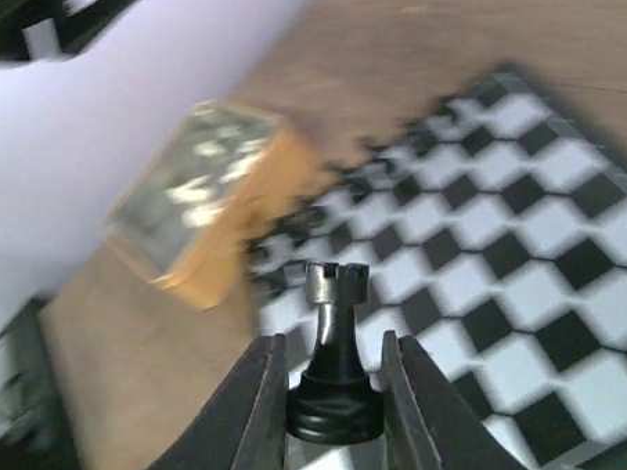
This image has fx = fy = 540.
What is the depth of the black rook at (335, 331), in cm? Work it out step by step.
True size ≈ 3.0 cm
Endpoints: (335, 263), (335, 447)
Apparent size = 447 − 263 = 184 px
Depth = focal length × true size / apparent size = 540 × 3.0 / 184 = 8.8 cm
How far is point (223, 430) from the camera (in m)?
0.06
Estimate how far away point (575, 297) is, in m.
0.29
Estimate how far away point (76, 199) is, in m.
0.72
